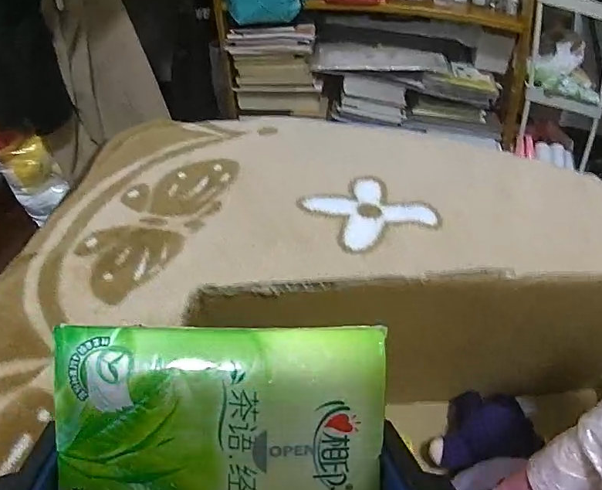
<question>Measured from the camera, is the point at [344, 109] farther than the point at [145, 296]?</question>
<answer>yes</answer>
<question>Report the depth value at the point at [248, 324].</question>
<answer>187 mm</answer>
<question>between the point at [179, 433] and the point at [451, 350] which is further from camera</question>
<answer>the point at [451, 350]</answer>
